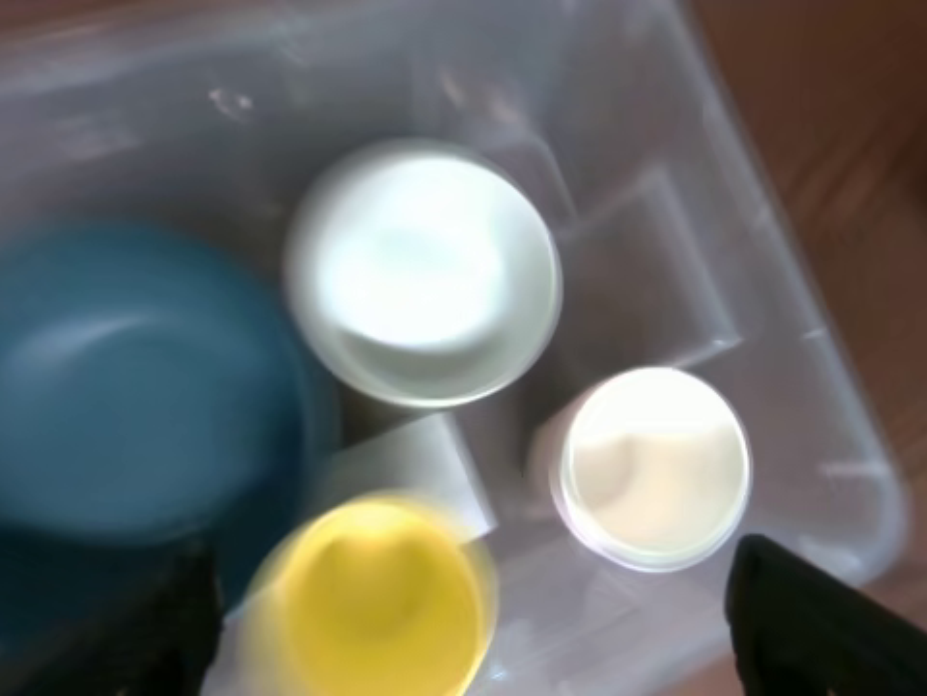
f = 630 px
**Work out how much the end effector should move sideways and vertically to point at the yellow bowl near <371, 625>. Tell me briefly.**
Correction is 30 mm left and 112 mm down.

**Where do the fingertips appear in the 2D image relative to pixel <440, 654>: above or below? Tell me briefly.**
The fingertips appear above pixel <440, 654> in the 2D image.

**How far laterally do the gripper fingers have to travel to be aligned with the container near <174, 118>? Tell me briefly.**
Should be 118 mm left.

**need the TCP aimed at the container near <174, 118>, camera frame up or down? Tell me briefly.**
The answer is up.

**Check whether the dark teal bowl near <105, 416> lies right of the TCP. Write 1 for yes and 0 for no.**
0

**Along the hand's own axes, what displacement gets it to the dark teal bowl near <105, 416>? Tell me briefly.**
It's 166 mm left, 85 mm down and 178 mm forward.

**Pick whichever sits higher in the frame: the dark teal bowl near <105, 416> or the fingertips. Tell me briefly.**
The dark teal bowl near <105, 416> is higher in the frame.

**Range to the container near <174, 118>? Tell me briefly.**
The depth is 259 mm.

